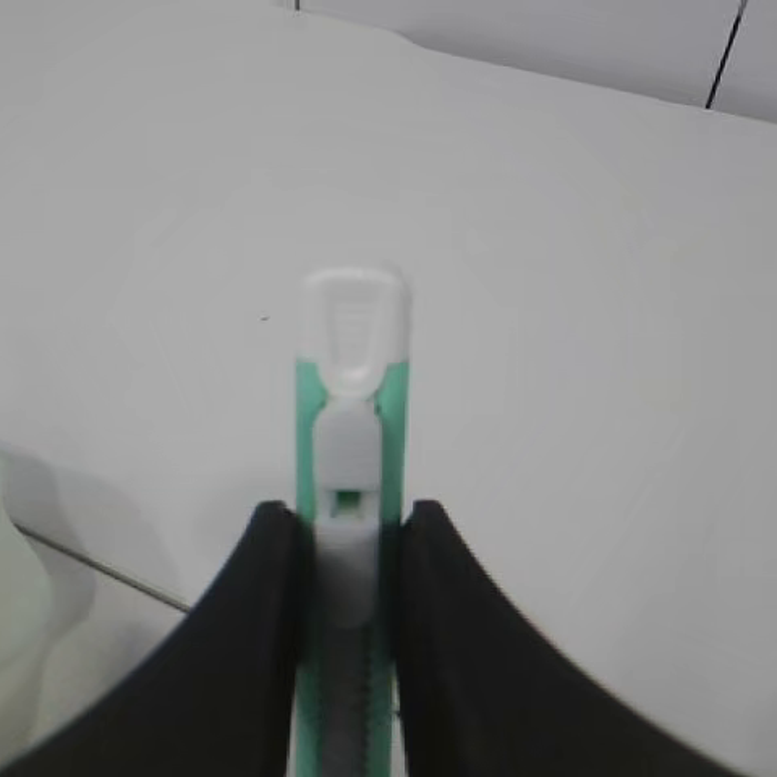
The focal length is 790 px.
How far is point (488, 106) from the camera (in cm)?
64.3
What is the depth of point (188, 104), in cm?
64.8
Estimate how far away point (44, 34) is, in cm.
74.9
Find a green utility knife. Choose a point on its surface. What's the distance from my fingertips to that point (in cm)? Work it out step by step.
Where the fingertips would meet: pixel (344, 525), depth: about 12.1 cm
Green utility knife: pixel (353, 360), depth: about 10.6 cm
Forward = object depth - fingertip depth = 10.6 - 12.1 = -1.5 cm
Right of the fingertips: about 0.1 cm
Down from the fingertips: about -2.5 cm
Straight-line distance = sqrt(forward^2 + right^2 + down^2) = sqrt((-1.5)^2 + 0.1^2 + (-2.5)^2) = 2.9 cm
